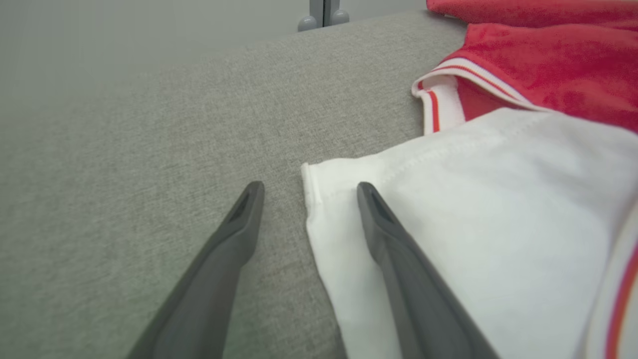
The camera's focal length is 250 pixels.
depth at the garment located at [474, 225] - 86 mm
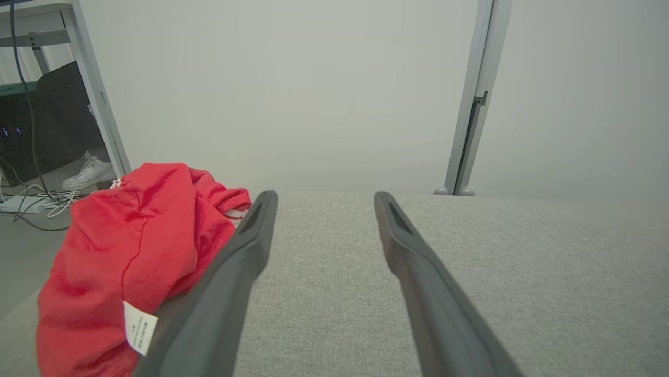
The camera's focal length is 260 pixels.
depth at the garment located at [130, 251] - 209 mm
